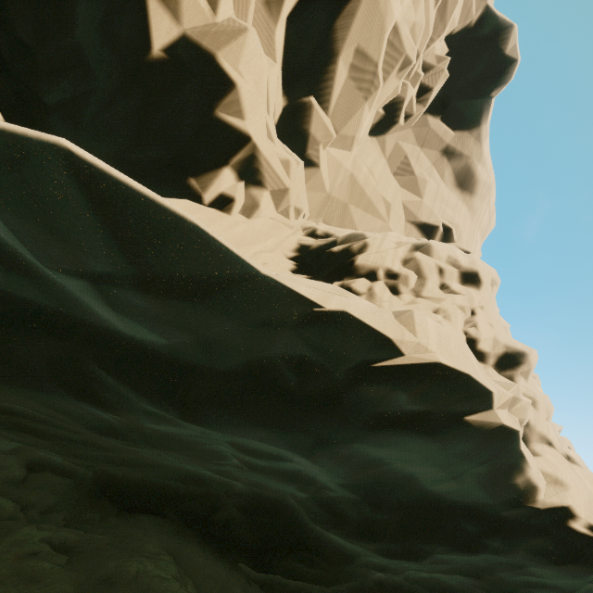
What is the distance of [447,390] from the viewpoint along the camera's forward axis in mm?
3473

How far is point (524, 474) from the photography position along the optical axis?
554 centimetres

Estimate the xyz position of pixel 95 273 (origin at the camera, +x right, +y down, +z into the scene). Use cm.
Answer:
(-169, -19, 250)

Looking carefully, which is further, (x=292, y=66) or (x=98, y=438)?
(x=292, y=66)

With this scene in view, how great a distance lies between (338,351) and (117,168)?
8723 millimetres

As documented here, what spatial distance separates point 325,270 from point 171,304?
6.03 metres

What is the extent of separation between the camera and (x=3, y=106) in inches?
286

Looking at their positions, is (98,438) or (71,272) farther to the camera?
(98,438)

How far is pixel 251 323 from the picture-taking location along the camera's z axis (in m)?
3.21

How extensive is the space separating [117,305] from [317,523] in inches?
321

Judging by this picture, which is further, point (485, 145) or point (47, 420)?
point (485, 145)

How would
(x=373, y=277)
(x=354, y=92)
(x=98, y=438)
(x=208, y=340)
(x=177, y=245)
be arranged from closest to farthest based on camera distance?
(x=177, y=245)
(x=208, y=340)
(x=98, y=438)
(x=373, y=277)
(x=354, y=92)

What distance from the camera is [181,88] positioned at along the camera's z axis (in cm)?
794

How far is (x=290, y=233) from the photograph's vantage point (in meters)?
10.4

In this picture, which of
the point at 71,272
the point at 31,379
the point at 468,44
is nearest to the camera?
the point at 71,272

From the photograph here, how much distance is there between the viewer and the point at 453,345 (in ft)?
13.0

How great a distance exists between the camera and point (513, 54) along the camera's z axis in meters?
18.8

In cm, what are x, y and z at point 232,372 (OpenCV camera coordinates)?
(-82, 97, 379)

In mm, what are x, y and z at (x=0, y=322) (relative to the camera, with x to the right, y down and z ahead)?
(-3140, 280, 3145)

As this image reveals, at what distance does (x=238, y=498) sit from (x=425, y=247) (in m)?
9.32

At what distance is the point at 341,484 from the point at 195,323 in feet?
16.5

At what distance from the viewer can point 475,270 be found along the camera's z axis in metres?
8.95

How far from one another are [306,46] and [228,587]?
58.8ft
